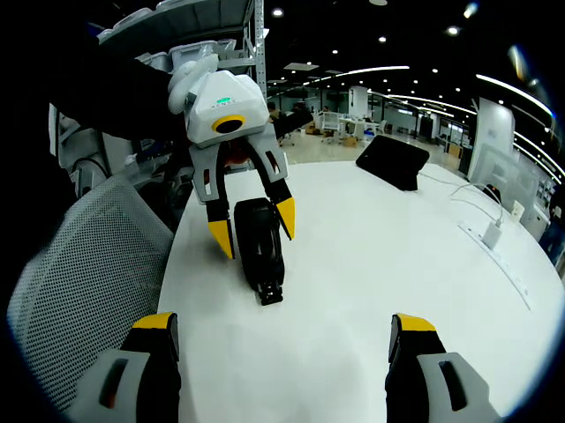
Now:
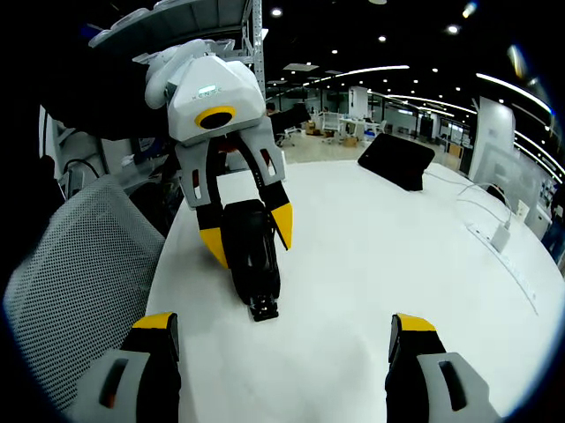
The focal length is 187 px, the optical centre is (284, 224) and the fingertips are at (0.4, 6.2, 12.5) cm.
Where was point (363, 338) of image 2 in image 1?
[360, 335]
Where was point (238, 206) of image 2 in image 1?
[249, 204]
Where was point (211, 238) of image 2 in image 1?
[219, 230]
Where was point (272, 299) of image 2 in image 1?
[277, 285]
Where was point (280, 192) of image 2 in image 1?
[283, 188]
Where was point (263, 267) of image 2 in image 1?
[270, 256]
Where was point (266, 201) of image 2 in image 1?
[271, 196]
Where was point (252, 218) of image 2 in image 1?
[260, 214]
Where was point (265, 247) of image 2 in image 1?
[272, 237]
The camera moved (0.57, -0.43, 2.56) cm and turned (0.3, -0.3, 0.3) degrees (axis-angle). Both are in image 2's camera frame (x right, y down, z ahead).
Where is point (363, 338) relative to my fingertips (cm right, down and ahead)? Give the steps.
Match in image 1: (360, 335)
Lens distortion: too large to triangulate
Estimated depth ~ 13.6 cm
Right of the camera ~ 7.2 cm
Down from the camera ~ 10.4 cm
From the fingertips = (right, down, depth) - fingertips = (7.2, 10.4, 13.6) - (0.4, 6.2, 12.5) = (6.8, 4.2, 1.1) cm
If I closed now, would that point be between the fingertips? no
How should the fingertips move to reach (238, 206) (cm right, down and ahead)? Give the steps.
Match in image 1: (249, 204)
Lens distortion: small
With the camera's turn undone = (249, 204) rotated by (-0.3, 0.3, -0.3) degrees = (250, 205)
Shift in x = 250 - 238 = 12 px
Pixels from centre = 250 - 284 = -34 px
Depth = (focal length * move right - pixels from centre * move ahead) / shift = (187 * 0.57 - (-34) * 2.56) / 12 = (106.59 - (-87.04)) / 12 = 193.63 / 12 = 16.1 cm
Right of the camera = (x - centre x) * depth / focal length = (238 - 284) * 16.1 / 187 = -4.0 cm
Down from the camera = (y - centre y) * depth / focal length = (206 - 224) * 16.1 / 187 = -1.5 cm
From the fingertips = (right, down, depth) - fingertips = (-4.0, -1.5, 16.1) - (0.4, 6.2, 12.5) = (-4.4, -7.7, 3.6) cm
If I closed now, would that point be between the fingertips? no
